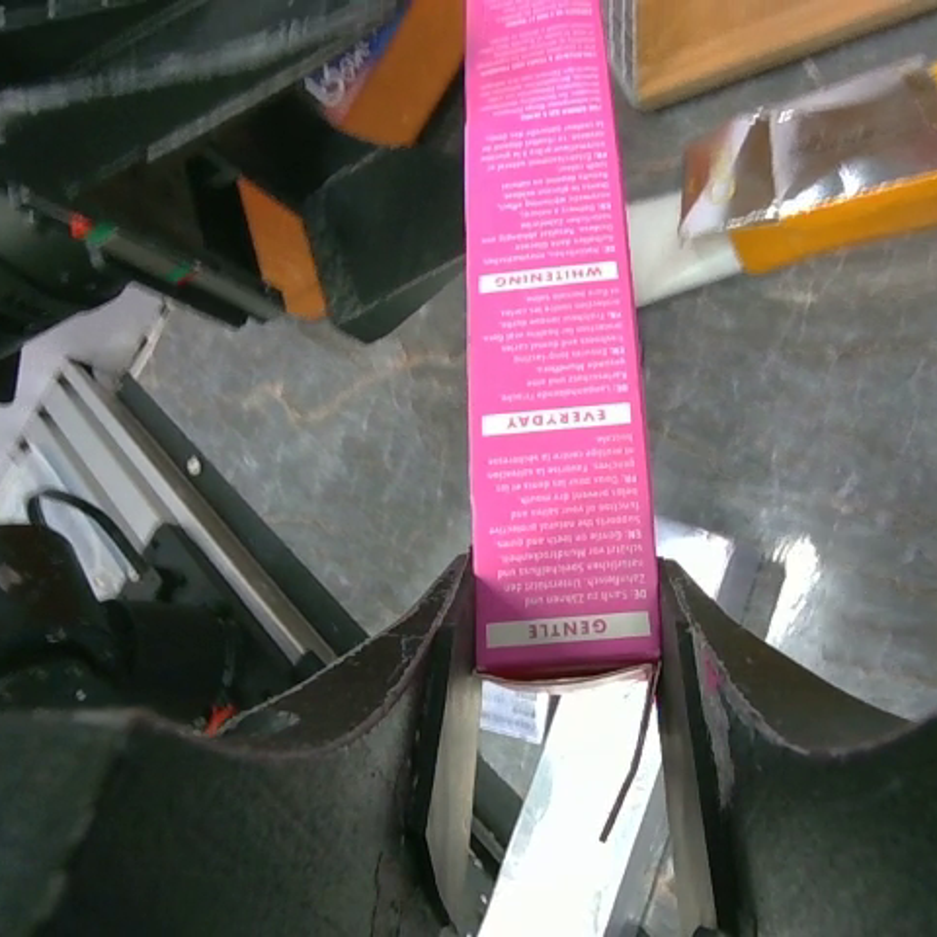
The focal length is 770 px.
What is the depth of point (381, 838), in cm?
6.4
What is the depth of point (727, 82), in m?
0.34
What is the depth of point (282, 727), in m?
0.07
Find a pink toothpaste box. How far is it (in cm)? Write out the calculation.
Location: (559, 453)
Opposite edges: (469, 341), (637, 335)
Size in the image = √((637 - 469)² + (341 - 335)²) = 168 px
Actual size ≈ 3.1 cm
Depth = focal length × actual size / size in the image = 770 × 3.1 / 168 = 14.2 cm
